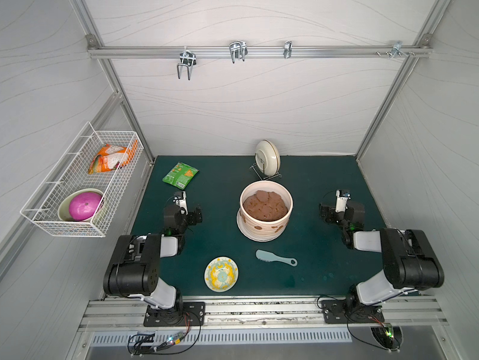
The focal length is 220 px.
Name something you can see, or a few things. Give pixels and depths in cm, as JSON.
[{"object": "white ceramic pot with mud", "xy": [265, 211], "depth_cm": 89.0}, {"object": "cream plate on rack", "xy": [267, 159], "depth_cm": 101.2}, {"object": "yellow teal patterned bowl", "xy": [221, 272], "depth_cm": 83.1}, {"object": "green snack packet", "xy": [180, 175], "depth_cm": 111.5}]
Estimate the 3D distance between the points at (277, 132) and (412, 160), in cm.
61.3
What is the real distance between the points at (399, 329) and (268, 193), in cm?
63.7
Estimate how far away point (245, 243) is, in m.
0.916
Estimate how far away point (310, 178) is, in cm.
114.4
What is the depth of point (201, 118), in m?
1.093
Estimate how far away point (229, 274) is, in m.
0.826
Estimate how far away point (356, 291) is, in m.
0.667
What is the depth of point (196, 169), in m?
1.169
